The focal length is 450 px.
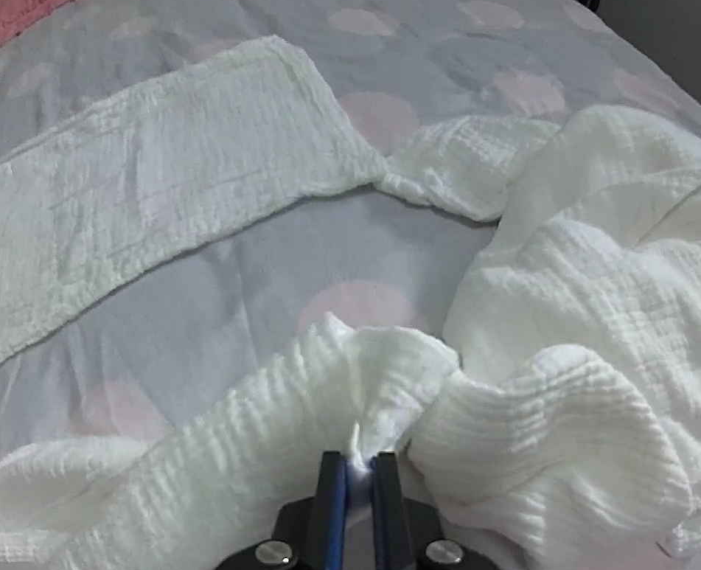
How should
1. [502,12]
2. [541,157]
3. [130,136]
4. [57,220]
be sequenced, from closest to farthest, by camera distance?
[541,157] < [57,220] < [130,136] < [502,12]

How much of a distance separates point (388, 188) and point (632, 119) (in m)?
0.17

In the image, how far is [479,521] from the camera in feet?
0.53

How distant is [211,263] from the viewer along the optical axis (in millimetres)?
264

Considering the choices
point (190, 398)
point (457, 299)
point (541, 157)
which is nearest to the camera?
point (457, 299)

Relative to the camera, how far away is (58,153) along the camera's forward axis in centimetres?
34.2

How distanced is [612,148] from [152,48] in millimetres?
458

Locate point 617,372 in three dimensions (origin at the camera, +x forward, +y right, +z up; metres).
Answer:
(0.148, 0.101, -0.031)

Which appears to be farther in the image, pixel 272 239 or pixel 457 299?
pixel 272 239

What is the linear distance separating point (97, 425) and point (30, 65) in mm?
552

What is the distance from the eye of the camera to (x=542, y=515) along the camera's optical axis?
146mm

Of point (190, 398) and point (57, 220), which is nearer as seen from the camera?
point (190, 398)

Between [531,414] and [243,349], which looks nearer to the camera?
[531,414]

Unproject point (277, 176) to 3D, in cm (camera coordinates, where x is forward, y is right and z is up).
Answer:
(29.9, -4.9, 7.4)

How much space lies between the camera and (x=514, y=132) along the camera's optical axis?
10.81 inches

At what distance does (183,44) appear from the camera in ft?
1.36

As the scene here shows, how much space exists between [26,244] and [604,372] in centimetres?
38.6

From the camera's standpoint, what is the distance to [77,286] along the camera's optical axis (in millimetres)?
264

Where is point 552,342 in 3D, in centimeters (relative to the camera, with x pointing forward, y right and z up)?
(15.7, 7.6, -2.0)

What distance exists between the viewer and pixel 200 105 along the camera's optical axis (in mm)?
351

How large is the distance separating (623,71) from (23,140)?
0.63 m

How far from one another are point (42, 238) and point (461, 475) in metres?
0.33

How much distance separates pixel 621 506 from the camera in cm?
13.8
